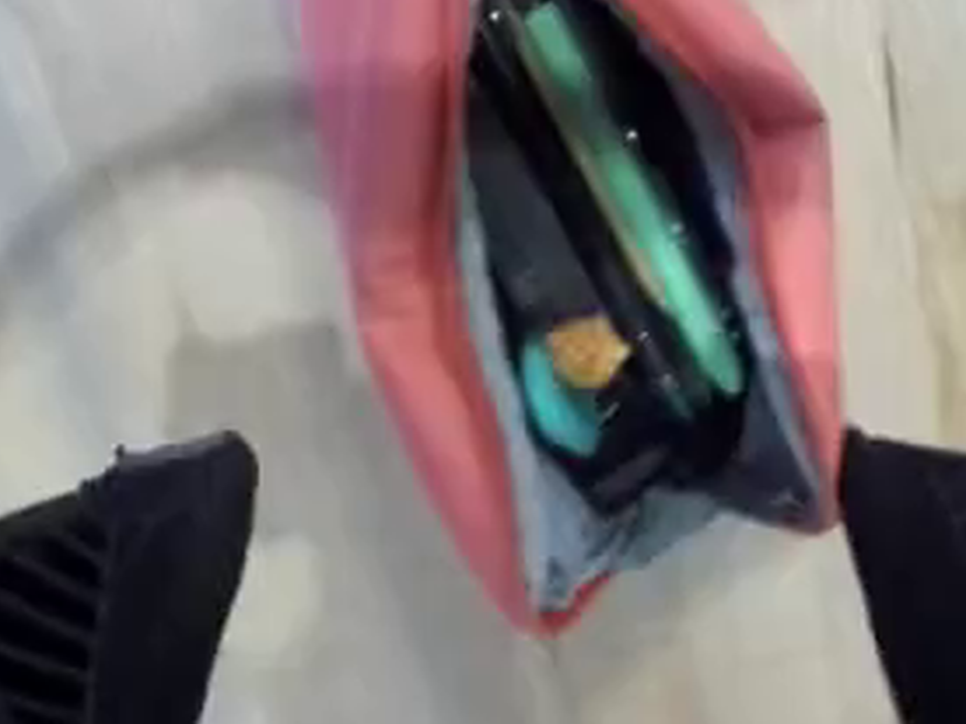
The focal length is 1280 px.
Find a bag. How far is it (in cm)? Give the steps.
Position in the image: (568, 110)
Edge pixels: (338, 221), (822, 128)
Size in the image = √((822 − 338)² + (221 − 128)²) = 493 px
Physical size ≈ 11.4 cm
Distance = focal length × physical size ÷ size in the image = 1280 × 11.4 ÷ 493 = 29.6 cm
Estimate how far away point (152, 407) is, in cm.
36.2
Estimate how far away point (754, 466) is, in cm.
34.6
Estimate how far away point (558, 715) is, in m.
0.40
